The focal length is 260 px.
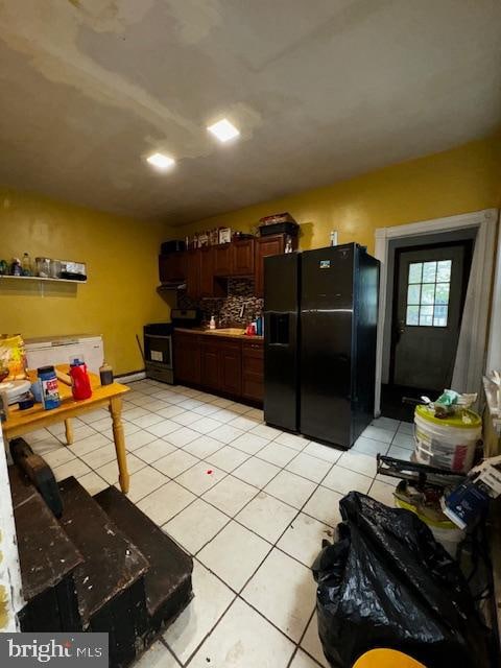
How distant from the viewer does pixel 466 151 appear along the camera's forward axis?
2.37 metres

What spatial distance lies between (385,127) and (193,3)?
5.37 feet

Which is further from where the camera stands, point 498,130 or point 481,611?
point 498,130

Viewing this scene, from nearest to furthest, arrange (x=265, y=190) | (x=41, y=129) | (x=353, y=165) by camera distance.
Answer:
1. (x=41, y=129)
2. (x=353, y=165)
3. (x=265, y=190)

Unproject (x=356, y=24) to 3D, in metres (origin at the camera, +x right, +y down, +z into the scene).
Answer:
(0.54, -1.57, 1.34)

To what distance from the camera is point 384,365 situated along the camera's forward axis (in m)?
4.35

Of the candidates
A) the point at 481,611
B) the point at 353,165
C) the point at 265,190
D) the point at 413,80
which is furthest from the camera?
the point at 265,190

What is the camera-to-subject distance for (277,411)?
9.28 ft

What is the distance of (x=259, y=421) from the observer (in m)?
3.07

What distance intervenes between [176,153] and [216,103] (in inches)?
30.5

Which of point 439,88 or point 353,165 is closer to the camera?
point 439,88

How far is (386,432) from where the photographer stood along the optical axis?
2762 mm

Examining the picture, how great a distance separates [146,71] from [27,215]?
2759mm

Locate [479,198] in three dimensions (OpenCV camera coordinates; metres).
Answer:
(2.03, -1.20, 2.35)

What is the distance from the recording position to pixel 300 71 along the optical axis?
1.61m

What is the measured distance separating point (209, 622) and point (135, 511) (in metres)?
0.61

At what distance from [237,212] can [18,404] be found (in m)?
3.58

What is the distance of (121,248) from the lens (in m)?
4.25

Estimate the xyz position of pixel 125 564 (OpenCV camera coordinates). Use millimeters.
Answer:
(-475, 876, 1006)

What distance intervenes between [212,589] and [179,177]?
350 cm

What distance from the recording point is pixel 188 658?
104 cm

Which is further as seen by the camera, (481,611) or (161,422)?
(161,422)

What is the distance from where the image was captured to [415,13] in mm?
1290
